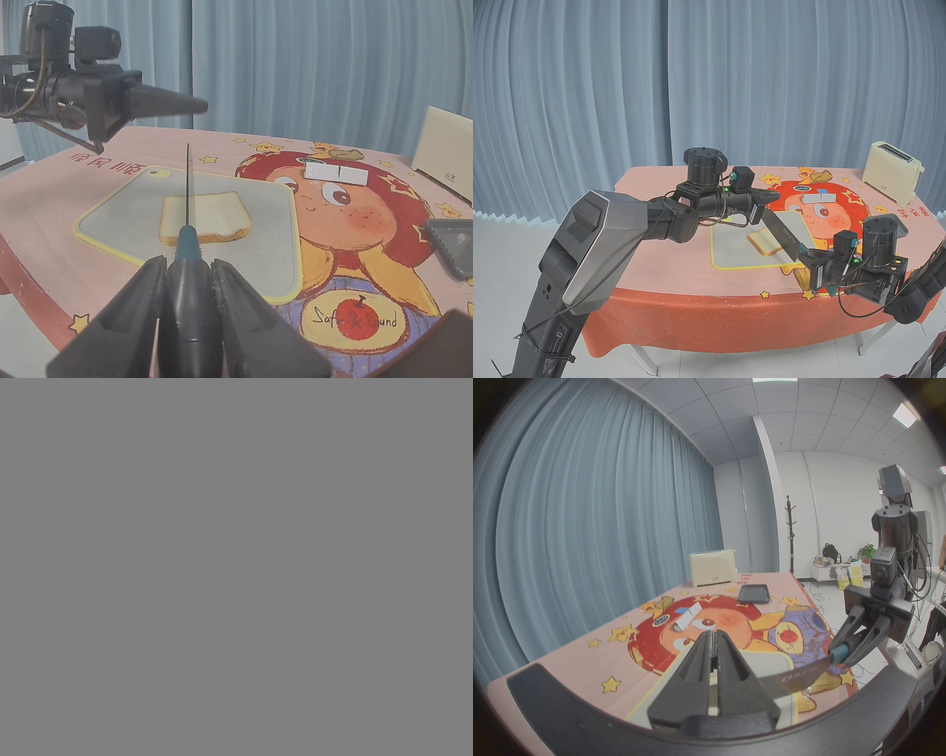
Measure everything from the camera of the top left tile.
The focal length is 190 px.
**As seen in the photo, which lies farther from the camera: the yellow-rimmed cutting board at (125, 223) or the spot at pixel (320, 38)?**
spot at pixel (320, 38)

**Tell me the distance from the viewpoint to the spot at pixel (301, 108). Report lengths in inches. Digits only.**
37.7

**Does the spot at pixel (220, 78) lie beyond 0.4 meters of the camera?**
Yes.

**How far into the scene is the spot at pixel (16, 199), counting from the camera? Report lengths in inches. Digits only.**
7.5

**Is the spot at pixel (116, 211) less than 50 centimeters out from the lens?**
Yes.

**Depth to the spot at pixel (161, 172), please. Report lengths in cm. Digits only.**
31.9

